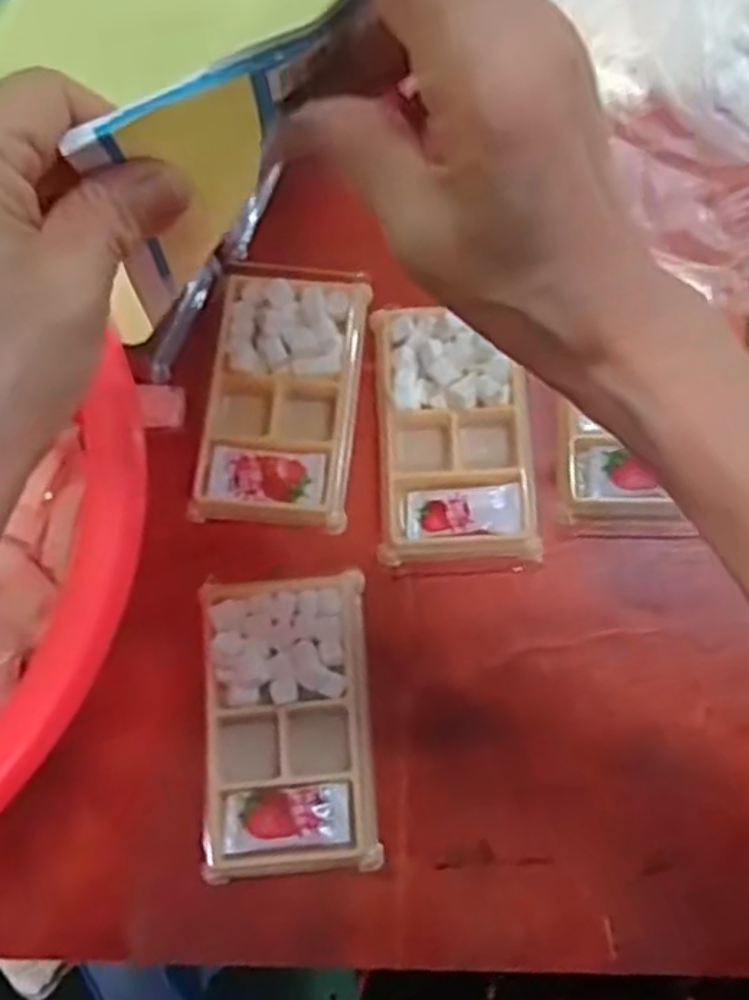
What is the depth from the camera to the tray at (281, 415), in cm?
43.3
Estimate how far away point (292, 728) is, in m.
0.393
